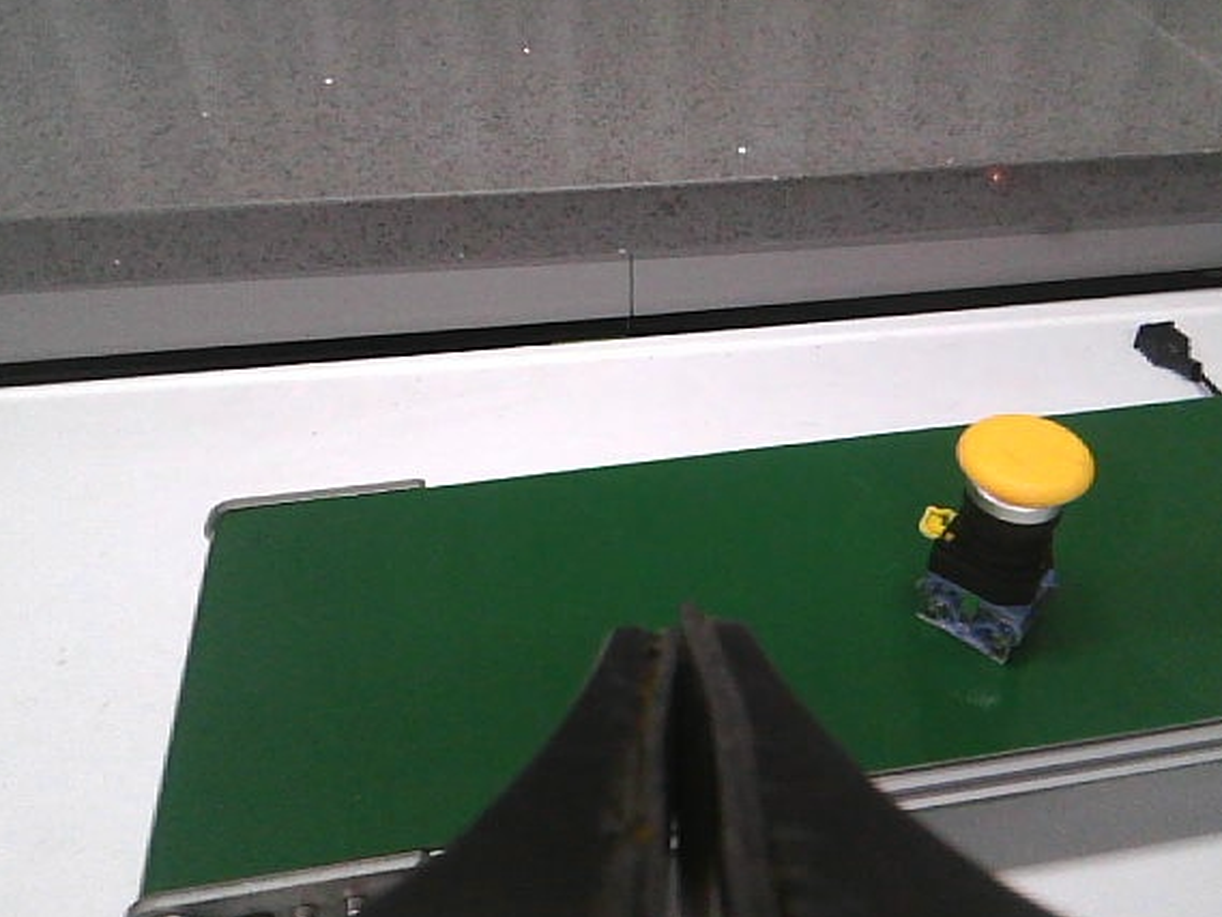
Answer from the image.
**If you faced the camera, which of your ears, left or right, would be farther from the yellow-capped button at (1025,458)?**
Right.

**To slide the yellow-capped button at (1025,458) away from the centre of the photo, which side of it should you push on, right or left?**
Left.

